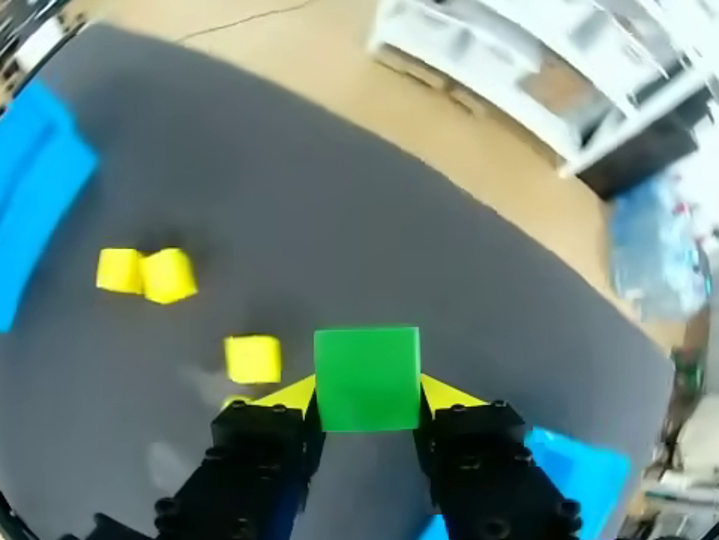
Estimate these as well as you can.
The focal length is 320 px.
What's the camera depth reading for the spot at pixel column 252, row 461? 8.2 cm
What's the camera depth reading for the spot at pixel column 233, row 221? 24.1 cm
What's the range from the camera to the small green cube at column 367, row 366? 11.8 cm
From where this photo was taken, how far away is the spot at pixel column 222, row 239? 23.7 cm
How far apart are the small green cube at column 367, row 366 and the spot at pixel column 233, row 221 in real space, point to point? 17.9 cm
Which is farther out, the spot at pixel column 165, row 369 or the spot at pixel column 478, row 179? the spot at pixel column 478, row 179
